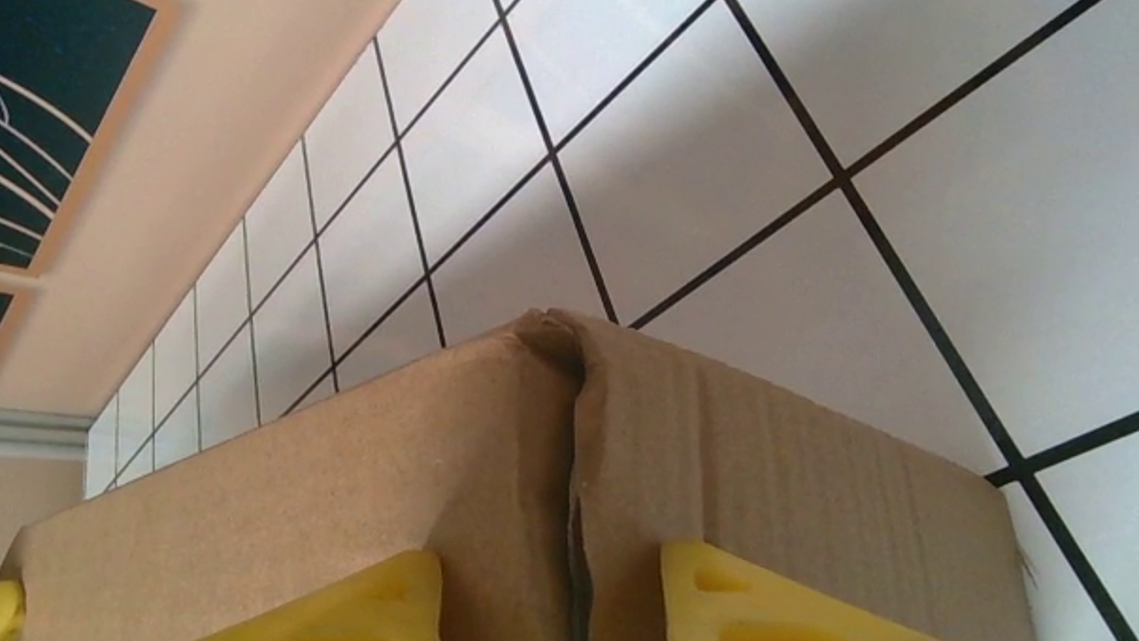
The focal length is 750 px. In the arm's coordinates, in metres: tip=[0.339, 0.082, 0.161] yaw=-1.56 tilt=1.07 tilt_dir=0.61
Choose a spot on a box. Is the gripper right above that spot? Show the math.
Box: pixel (559, 445)
Going straight down, the gripper lands at: (551, 591)
Offset right in the image ≈ 0.006 m
Offset up in the image ≈ 0.017 m
Image right, in the arm's axes = (cos(yaw), sin(yaw)) = (cos(-1.56), sin(-1.56)) = (0.011, -1.000)
Image up, in the arm's axes = (-sin(yaw), cos(yaw)) = (1.000, 0.011)
Move = offset right × image right + offset up × image up = 0.006 × (0.011, -1.000) + 0.017 × (1.000, 0.011) = (0.017, -0.006) m
Target = tip + move = (0.339, 0.082) + (0.017, -0.006) = (0.356, 0.076) m
Length of the move = √(0.017² + (-0.006)²) = 0.018 m
Lined up (within 0.02 m)? 0.018 < 0.02, so yes
